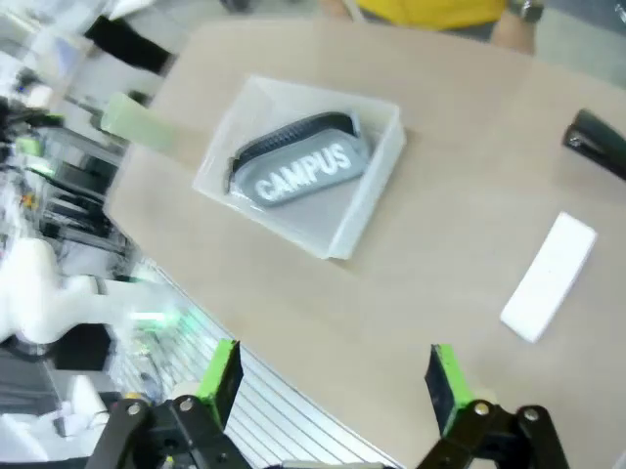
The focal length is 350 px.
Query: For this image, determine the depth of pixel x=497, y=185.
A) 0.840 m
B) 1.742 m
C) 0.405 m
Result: C)
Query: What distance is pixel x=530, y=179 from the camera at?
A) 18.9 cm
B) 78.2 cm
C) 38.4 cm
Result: C)
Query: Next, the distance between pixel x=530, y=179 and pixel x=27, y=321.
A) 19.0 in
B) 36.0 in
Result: B)
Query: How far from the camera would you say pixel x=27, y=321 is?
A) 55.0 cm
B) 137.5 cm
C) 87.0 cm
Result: A)
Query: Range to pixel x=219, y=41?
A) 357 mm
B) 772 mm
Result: B)
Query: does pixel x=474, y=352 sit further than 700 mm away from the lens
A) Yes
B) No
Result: B)
